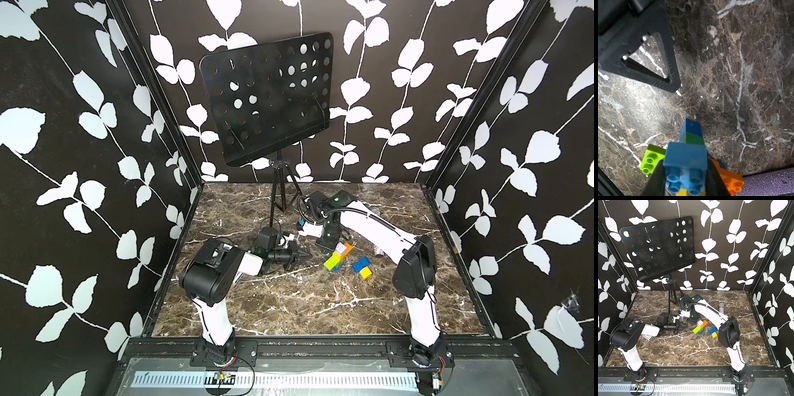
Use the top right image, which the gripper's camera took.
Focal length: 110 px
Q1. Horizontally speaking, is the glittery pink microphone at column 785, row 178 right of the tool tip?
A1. yes

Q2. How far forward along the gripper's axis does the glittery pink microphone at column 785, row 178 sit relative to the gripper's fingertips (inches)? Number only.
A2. 3.2

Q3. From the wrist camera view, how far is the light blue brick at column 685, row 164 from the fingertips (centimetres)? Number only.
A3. 1.8

